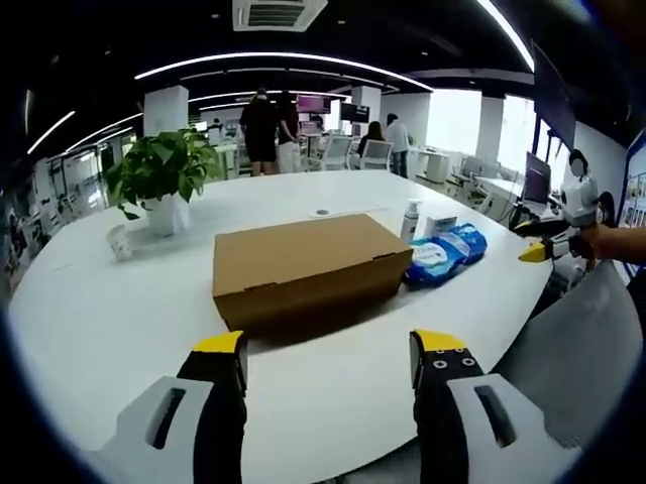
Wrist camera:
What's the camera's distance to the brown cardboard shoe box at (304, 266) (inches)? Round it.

11 inches

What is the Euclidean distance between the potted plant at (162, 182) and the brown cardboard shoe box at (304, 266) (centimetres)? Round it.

43 centimetres

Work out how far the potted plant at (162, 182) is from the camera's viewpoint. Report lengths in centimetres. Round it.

39 centimetres

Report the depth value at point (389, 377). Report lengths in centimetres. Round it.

23 centimetres

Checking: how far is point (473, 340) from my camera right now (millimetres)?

262 millimetres

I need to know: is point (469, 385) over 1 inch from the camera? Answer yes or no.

yes

